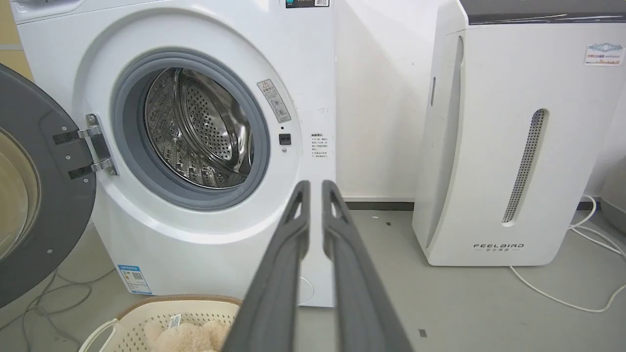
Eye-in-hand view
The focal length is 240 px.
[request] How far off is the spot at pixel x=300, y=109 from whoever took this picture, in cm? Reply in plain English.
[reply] The spot at pixel x=300, y=109 sits 42.5 cm from the camera.
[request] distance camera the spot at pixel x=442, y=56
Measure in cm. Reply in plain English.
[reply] The spot at pixel x=442, y=56 lies at roughly 59.7 cm from the camera.
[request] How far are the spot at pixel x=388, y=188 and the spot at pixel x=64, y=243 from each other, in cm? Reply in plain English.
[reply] Measured point to point, the spot at pixel x=388, y=188 and the spot at pixel x=64, y=243 are 99.6 cm apart.
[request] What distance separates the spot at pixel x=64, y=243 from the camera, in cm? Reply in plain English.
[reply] Seen from the camera, the spot at pixel x=64, y=243 lies at a depth of 47.1 cm.
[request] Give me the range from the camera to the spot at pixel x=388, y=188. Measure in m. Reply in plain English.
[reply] Relative to the camera, the spot at pixel x=388, y=188 sits at a depth of 1.018 m.
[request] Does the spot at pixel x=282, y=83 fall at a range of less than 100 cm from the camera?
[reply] yes
